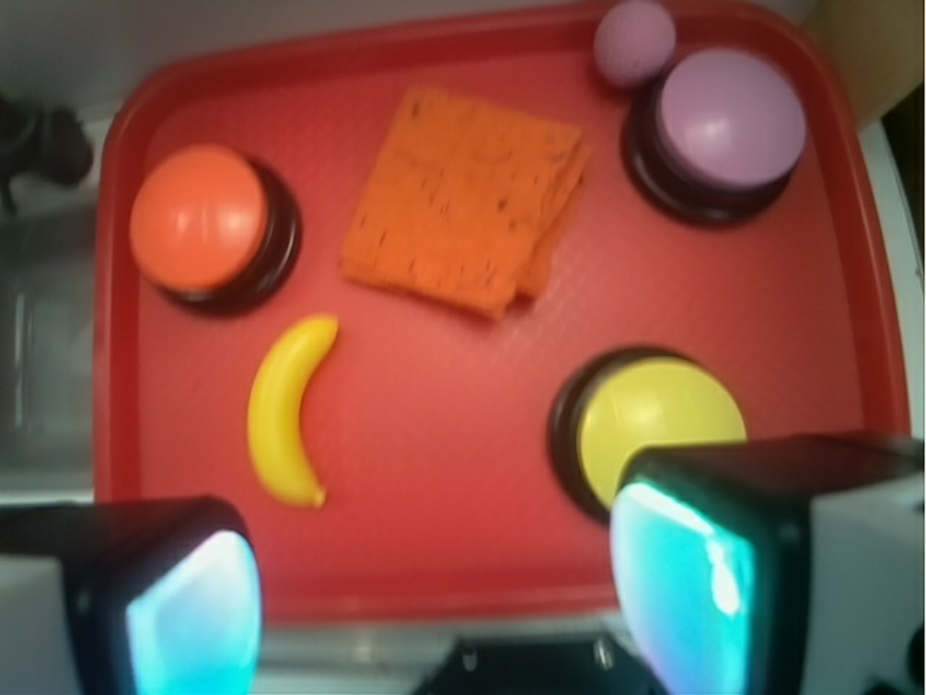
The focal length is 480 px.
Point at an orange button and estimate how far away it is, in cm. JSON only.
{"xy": [197, 225], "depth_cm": 22.7}
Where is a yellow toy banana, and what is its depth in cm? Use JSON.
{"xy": [287, 477], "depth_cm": 22.2}
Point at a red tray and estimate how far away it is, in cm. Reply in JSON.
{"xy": [449, 517], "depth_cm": 23.2}
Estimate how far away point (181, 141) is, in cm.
26.5
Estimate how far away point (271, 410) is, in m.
0.222
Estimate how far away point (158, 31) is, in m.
0.238
